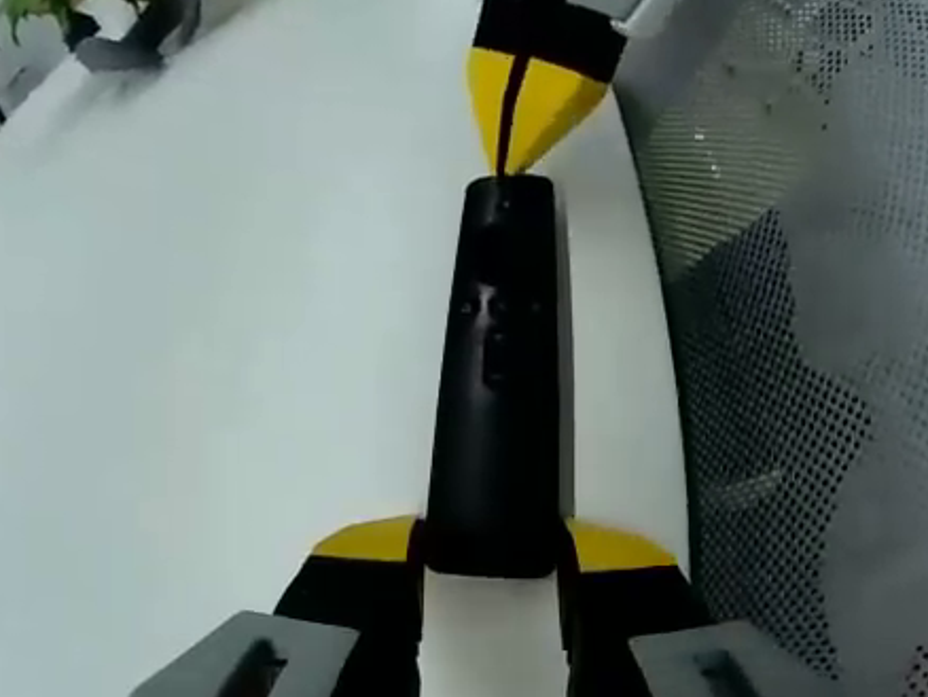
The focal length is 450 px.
width of the long black remote control in scene	1.3 inches
the long black remote control z-depth	4.2 inches
